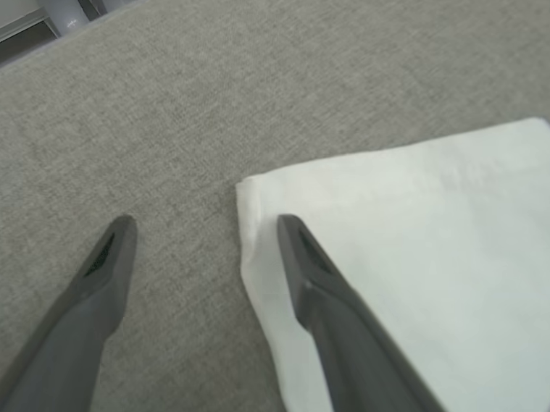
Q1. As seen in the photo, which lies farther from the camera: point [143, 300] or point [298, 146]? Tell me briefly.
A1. Point [298, 146] is the farther one.

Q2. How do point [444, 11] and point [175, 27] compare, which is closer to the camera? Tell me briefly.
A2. It looks like point [175, 27] is nearer.

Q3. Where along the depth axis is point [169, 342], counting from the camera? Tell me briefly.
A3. Its depth is about 95 mm.

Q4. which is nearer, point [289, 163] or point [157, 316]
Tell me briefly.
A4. The closer one is point [157, 316].

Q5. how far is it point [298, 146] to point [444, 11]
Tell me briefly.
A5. Estimated: 102 mm.

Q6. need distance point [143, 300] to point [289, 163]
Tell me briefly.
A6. My estimate is 63 mm.

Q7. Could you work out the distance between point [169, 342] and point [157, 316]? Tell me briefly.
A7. I'd say 8 mm.

